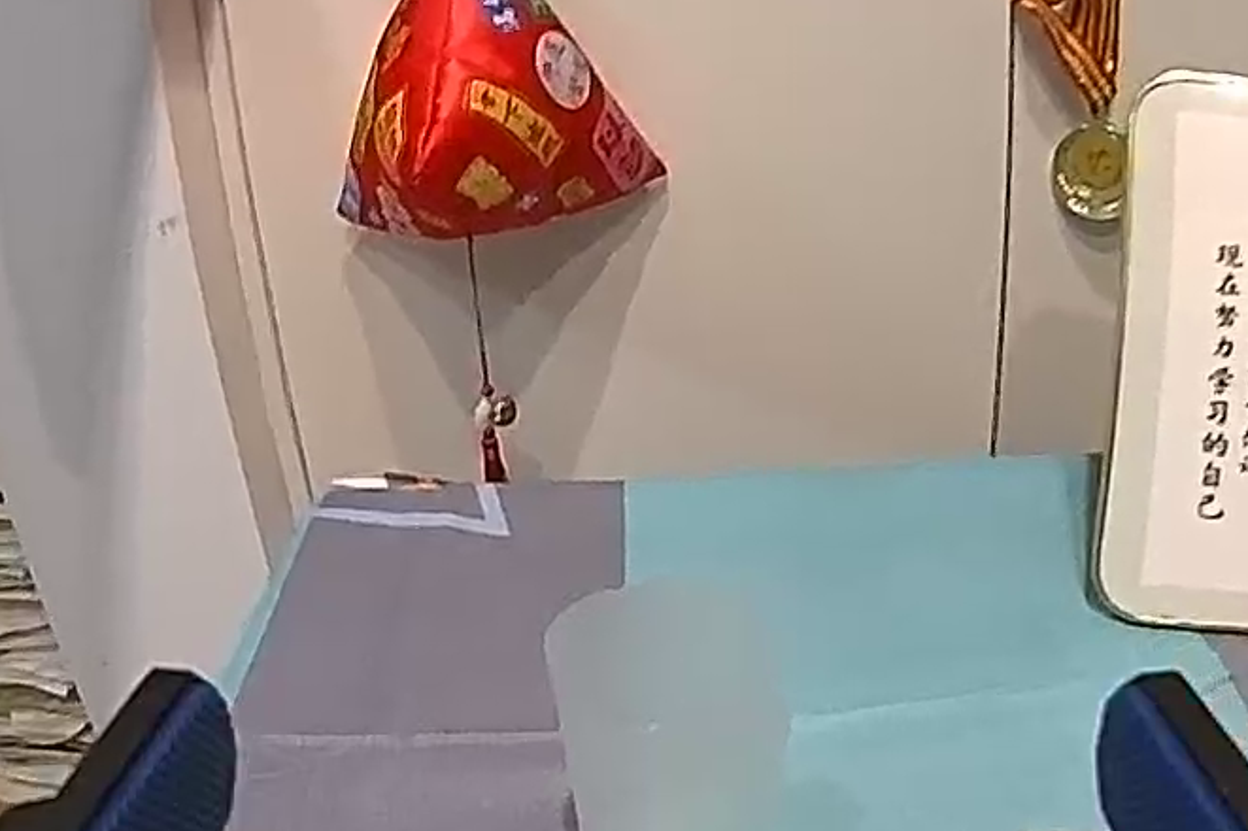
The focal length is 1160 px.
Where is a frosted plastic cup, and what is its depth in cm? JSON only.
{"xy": [667, 671], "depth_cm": 35.1}
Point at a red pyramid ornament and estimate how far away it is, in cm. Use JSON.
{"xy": [488, 125], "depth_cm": 60.0}
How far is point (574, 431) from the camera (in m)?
0.834
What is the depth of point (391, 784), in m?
0.412
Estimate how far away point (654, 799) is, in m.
0.326
